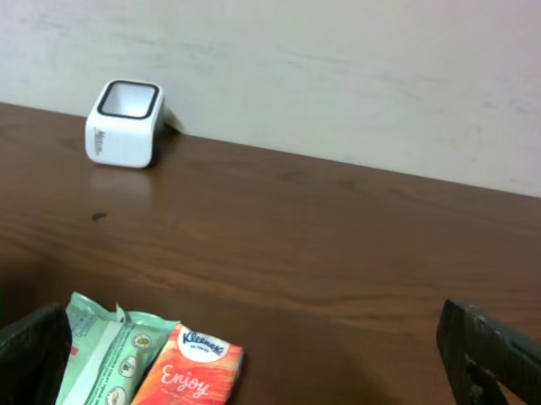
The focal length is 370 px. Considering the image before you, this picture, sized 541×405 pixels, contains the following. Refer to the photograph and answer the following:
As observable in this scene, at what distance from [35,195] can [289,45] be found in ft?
1.263

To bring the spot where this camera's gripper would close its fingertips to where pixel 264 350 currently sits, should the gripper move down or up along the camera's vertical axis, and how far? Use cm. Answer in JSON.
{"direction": "down", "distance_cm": 8.0}

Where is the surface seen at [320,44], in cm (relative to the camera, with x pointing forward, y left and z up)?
(51.9, -7.0, 22.3)

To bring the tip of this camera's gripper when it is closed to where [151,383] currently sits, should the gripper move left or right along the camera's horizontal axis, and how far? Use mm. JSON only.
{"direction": "left", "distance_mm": 64}

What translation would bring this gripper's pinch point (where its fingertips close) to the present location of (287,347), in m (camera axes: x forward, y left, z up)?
(0.193, -0.019, -0.079)

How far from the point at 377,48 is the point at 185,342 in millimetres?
461

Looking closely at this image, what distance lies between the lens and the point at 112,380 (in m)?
0.207

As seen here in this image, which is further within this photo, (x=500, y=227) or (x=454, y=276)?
(x=500, y=227)

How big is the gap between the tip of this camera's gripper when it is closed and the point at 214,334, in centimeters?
20.6

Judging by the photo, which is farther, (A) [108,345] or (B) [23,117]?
(B) [23,117]

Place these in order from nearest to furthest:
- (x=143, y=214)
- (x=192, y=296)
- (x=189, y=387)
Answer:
(x=189, y=387)
(x=192, y=296)
(x=143, y=214)

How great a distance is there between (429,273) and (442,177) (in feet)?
0.846

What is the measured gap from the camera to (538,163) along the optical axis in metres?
0.578

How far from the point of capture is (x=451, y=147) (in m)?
0.576

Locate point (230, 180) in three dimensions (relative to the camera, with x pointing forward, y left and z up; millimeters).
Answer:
(499, 55, 30)

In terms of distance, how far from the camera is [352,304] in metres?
0.339

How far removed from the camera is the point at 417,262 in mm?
410

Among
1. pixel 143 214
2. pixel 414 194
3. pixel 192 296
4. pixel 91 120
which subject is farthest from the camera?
pixel 414 194

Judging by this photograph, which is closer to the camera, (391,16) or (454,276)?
(454,276)

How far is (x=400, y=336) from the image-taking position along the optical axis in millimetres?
317

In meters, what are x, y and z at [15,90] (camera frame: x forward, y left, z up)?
(0.593, 0.436, 0.192)

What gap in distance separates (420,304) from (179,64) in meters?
0.460

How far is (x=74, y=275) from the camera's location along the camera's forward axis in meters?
0.311

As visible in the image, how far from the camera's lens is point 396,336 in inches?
12.43

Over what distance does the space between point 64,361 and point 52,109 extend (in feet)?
2.102

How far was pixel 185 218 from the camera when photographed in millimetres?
408

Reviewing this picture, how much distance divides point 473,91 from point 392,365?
420 millimetres
